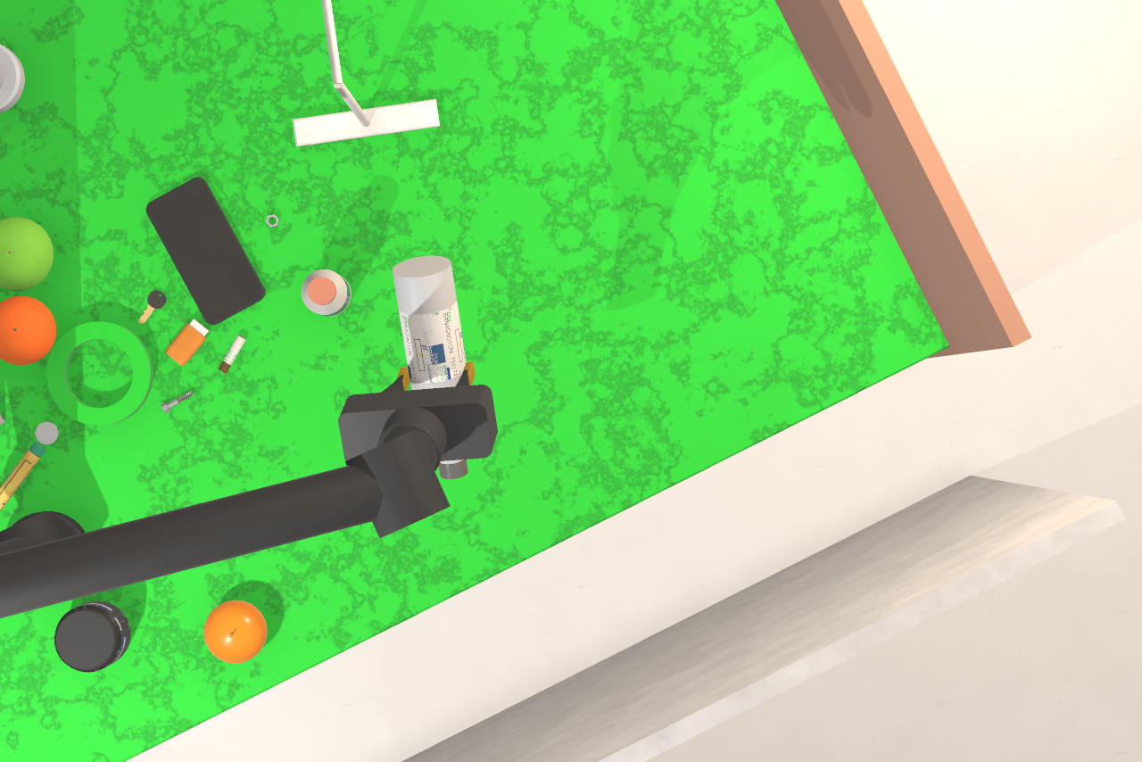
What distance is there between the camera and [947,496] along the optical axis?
152.44 inches

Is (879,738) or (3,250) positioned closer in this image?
(3,250)

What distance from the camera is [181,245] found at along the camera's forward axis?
11.171ft

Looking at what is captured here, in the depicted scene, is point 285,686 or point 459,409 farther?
point 285,686

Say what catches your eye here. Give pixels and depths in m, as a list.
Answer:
- phone (205, 251): 3.405 m
- bottle (431, 331): 3.117 m

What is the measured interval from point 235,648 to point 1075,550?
1221 millimetres

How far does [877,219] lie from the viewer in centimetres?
341.3

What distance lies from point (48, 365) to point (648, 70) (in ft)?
2.412

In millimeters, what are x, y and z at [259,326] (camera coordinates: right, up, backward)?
(-345, 61, -3412)

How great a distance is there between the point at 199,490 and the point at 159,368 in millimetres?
142

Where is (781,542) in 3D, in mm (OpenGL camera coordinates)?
(273, -209, -4015)

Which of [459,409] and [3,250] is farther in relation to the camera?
[3,250]

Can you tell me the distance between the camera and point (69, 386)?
11.174ft

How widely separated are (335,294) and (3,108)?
431mm

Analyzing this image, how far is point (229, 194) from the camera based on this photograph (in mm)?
3414

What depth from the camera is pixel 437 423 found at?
9.833 feet

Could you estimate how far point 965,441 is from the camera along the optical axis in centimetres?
401.6

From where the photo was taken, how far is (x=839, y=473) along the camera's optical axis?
401.6 cm
